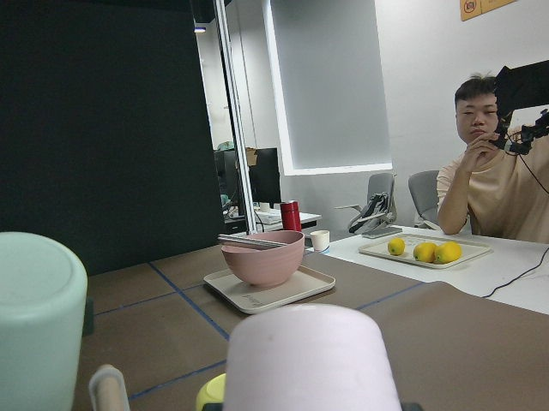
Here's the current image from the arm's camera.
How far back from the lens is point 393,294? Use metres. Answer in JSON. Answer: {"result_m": 0.760}
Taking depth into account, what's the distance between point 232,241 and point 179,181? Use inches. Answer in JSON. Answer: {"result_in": 22.5}
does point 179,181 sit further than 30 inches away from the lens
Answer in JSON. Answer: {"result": true}
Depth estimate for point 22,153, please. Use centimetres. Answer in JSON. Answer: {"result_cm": 118.6}
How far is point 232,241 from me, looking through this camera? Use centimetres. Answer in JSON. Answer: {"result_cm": 94.0}
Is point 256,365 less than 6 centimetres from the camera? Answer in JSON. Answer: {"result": false}
